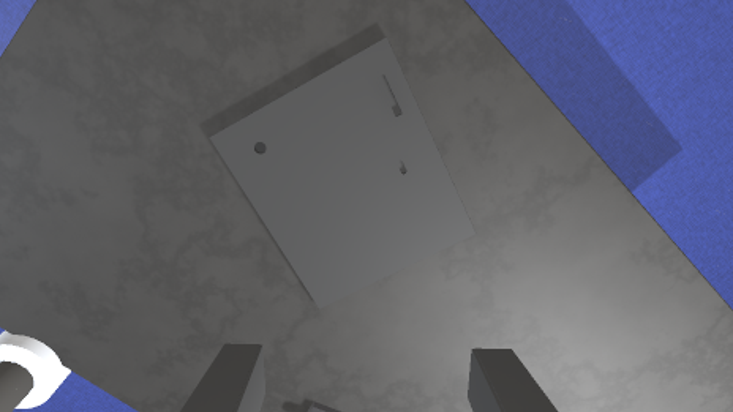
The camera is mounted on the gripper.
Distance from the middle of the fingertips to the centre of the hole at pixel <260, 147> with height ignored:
73 millimetres
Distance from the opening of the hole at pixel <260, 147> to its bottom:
7 millimetres
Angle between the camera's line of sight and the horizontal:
71°
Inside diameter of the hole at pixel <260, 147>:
12 millimetres
